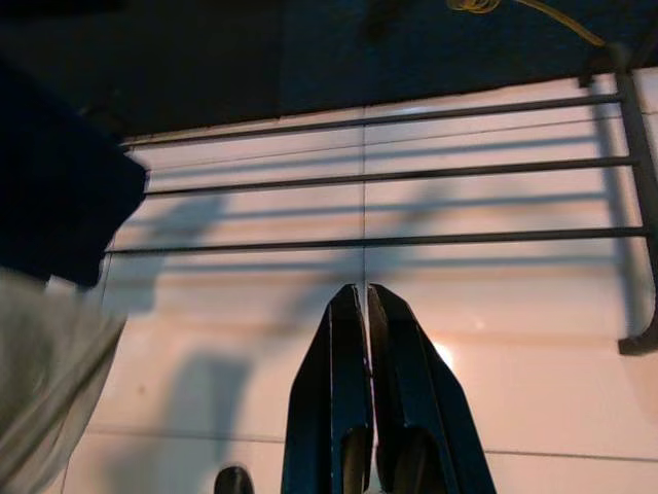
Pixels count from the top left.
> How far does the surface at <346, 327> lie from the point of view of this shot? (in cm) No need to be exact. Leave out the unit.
9
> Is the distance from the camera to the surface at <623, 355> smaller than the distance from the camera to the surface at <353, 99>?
yes
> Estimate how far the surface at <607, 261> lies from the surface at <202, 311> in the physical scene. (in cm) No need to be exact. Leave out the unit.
68
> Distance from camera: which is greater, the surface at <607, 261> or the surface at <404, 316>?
surface at <607, 261>
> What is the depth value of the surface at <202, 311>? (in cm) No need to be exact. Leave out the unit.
76
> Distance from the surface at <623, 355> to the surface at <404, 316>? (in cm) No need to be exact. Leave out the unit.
66
